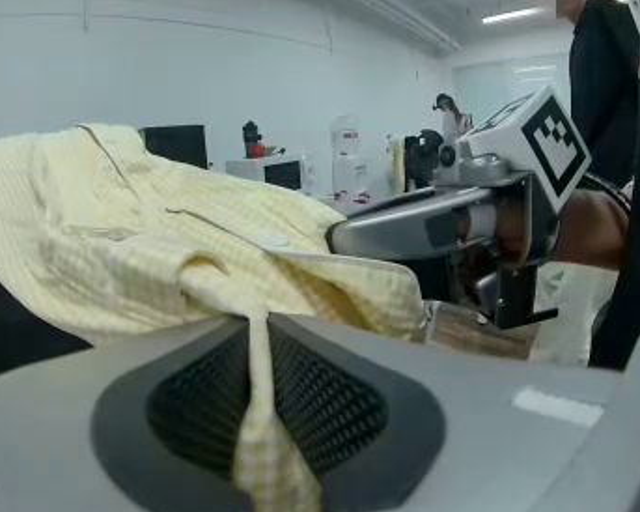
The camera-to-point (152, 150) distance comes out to 4.2 feet.
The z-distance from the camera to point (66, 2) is 2.8 feet.
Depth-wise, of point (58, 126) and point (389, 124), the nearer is point (58, 126).
